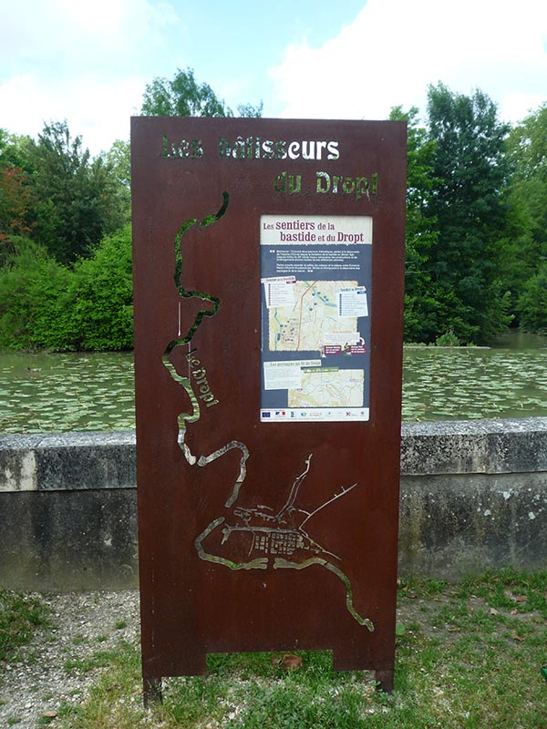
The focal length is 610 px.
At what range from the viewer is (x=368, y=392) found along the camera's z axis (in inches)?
95.8

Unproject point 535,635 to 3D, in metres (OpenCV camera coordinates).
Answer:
(1.27, 1.31, 2.95)

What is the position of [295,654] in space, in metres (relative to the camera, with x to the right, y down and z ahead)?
(0.10, 1.34, 2.81)

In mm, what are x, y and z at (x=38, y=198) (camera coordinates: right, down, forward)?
(-11268, -7986, 29250)

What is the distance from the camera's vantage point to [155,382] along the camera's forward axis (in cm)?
238

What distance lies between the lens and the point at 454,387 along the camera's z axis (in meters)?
8.90

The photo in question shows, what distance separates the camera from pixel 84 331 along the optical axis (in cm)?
1725

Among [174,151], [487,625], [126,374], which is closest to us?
[174,151]

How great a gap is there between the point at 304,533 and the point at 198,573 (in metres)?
0.46

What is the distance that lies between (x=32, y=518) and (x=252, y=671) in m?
1.42

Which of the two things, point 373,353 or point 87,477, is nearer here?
point 373,353

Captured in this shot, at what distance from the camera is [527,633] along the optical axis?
9.73ft

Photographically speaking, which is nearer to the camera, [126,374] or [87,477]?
[87,477]

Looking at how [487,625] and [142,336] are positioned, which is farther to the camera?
[487,625]

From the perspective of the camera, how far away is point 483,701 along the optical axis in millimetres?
2467

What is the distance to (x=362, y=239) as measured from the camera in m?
2.35

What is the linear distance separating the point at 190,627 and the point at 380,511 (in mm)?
915

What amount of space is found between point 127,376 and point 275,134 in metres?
8.71

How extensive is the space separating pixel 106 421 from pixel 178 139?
4436mm

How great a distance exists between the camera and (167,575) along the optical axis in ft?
8.14

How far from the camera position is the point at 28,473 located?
321 cm

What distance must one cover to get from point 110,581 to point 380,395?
6.38 ft

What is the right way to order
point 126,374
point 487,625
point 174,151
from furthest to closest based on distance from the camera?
point 126,374 → point 487,625 → point 174,151
